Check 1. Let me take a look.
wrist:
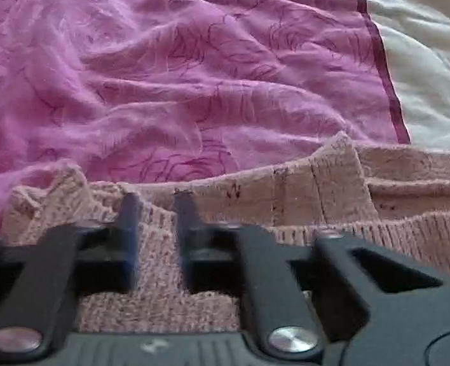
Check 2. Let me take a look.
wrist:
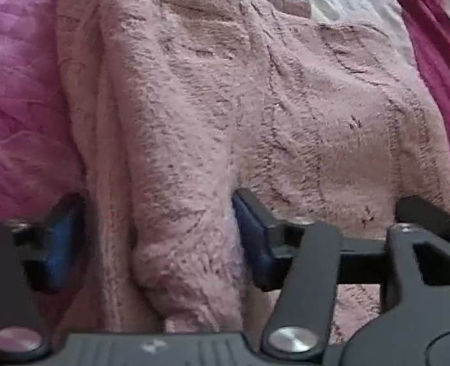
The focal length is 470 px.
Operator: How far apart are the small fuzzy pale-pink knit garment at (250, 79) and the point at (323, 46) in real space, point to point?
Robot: 0.075 meters
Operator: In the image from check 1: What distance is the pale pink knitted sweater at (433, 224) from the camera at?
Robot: 0.236 meters
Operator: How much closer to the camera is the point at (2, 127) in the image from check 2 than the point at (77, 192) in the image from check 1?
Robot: 0.039 meters
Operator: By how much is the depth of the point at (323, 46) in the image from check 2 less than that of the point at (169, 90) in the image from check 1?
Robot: 0.038 meters
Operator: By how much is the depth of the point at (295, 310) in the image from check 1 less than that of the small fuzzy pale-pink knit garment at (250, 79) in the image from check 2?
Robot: 0.115 meters
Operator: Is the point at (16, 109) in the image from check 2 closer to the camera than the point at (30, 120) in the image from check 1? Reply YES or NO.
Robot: YES
